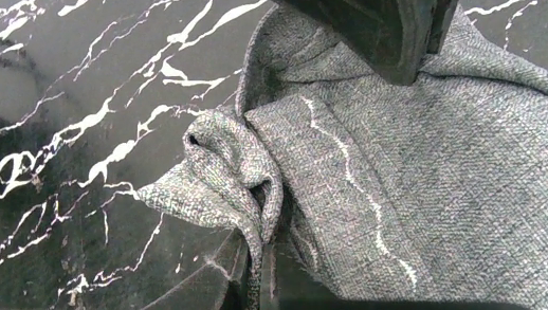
Along the camera's viewing axis, the spot at pixel (x=233, y=291) is nine centimetres out.
The scene depth at the spot at pixel (x=14, y=206) is twenty-four centimetres.
From the lens, the spot at pixel (x=48, y=48) is about twenty-nine centimetres away.
The estimated depth of the spot at pixel (x=32, y=159) from the camera is twenty-five centimetres.
Looking through the camera, the spot at pixel (x=381, y=217) is about fourteen centimetres away.
